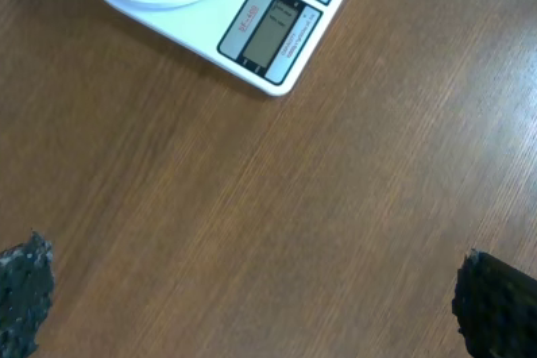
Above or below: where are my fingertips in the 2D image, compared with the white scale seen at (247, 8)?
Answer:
below
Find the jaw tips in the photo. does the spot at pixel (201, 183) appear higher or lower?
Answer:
higher
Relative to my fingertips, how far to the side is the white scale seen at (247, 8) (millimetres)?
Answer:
left by 10mm
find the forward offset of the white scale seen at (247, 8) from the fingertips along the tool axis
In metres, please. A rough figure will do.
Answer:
approx. 0.26m
